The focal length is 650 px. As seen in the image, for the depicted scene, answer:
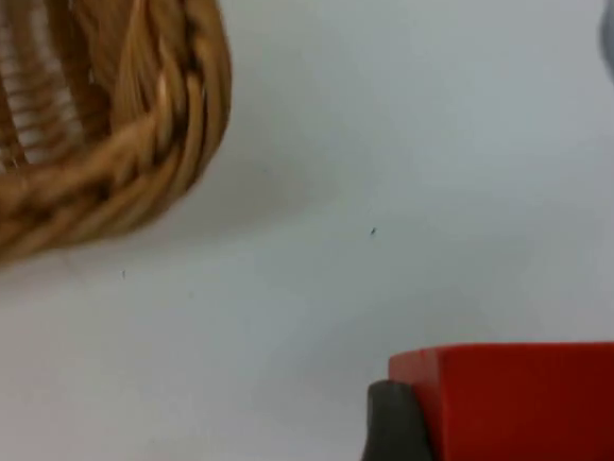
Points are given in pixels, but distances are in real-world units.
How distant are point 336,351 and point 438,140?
0.144 metres

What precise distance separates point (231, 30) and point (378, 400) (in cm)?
32.5

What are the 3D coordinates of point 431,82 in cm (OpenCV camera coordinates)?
(7.7, -9.2, 40.5)

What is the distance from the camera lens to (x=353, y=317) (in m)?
0.352

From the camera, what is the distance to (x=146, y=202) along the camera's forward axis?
0.156 m

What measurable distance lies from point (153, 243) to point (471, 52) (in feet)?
0.764

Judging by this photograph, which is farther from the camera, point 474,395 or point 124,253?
point 124,253

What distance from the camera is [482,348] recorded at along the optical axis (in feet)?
0.319

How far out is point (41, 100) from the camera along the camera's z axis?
33.4 cm

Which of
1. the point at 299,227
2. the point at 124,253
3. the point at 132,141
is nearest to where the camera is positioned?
the point at 132,141

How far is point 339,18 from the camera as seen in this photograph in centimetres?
40.6

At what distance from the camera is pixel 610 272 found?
0.392 meters

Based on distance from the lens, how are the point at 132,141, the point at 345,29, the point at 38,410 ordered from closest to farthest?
the point at 132,141 < the point at 38,410 < the point at 345,29

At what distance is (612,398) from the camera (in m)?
0.097

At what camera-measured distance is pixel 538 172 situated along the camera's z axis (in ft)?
1.318

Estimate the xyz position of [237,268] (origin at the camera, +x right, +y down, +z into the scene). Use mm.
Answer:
(-37, 20, 347)

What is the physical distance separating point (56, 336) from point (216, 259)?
0.087 metres

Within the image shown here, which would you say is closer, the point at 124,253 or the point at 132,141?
the point at 132,141

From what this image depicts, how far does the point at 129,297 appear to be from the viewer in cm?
33.1

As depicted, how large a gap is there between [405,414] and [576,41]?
404mm

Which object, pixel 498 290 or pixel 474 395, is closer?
pixel 474 395

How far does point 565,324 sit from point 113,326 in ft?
0.827

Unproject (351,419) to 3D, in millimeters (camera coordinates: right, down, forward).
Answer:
(23, 99, 336)
